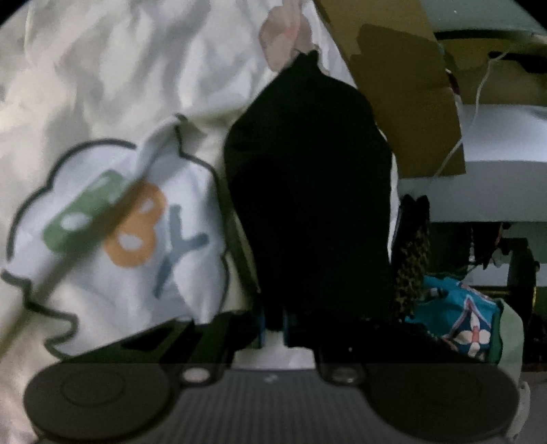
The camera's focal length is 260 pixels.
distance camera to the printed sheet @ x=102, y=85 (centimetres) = 8.9
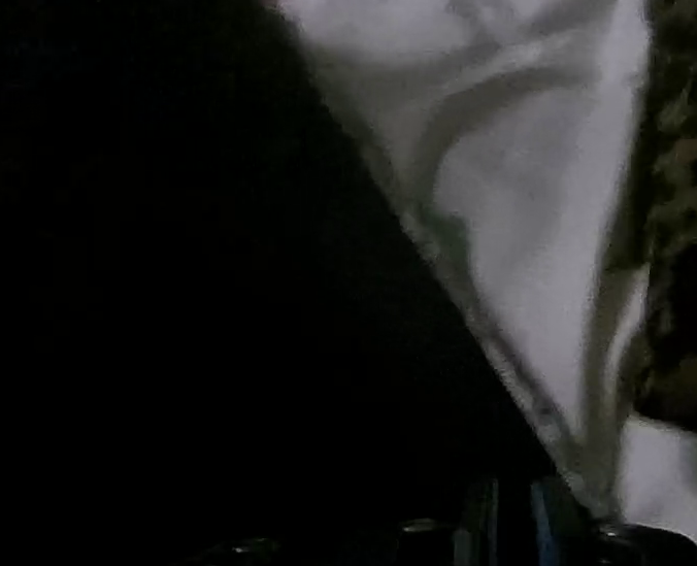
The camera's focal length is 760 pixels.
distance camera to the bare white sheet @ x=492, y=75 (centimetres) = 26.7
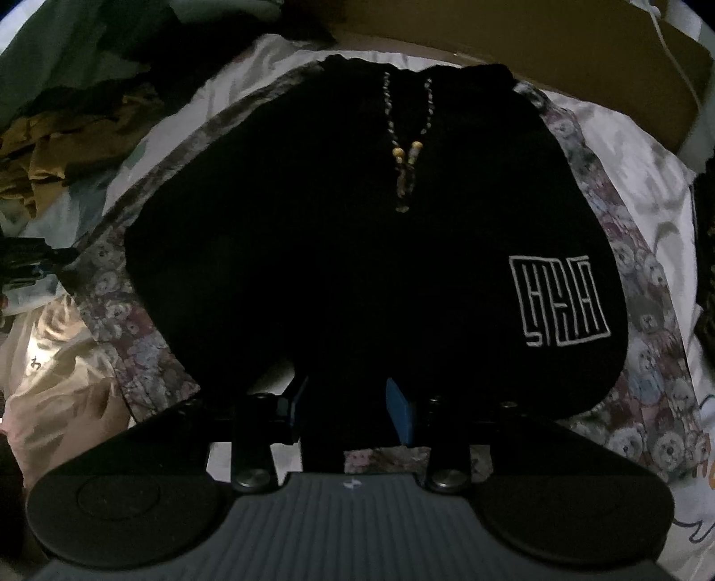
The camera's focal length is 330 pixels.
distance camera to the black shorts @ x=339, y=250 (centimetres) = 27.7
